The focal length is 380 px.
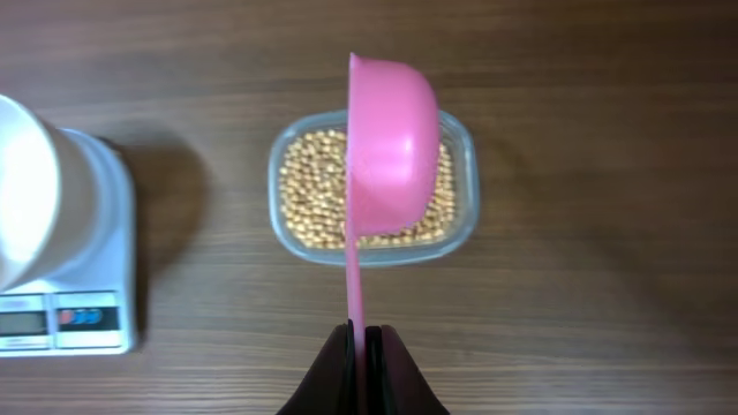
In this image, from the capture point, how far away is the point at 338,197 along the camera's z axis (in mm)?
299

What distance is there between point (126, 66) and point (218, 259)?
0.231 meters

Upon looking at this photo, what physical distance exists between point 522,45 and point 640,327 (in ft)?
0.917

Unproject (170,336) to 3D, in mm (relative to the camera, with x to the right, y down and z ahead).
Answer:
(-190, 126, 362)

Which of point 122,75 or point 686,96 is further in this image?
point 122,75

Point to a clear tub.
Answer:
(462, 137)

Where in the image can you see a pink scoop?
[392, 150]

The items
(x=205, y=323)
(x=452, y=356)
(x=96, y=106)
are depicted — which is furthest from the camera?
(x=96, y=106)

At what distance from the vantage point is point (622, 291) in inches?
12.99

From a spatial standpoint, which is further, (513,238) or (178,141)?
(178,141)

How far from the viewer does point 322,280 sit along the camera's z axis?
1.160ft

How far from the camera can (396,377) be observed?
66 millimetres

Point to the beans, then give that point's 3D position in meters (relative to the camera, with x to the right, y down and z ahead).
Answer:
[307, 197], at (-0.045, -0.007, 0.292)

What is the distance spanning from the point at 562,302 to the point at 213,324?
0.325 metres

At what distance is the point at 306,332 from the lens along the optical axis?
351 millimetres

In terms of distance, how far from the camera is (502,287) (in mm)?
339

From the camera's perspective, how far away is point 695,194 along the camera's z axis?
332 mm

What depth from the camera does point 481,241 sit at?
1.130 feet

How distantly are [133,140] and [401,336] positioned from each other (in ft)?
1.098

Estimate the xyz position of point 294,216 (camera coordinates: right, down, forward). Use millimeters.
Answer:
(-54, 7, 290)
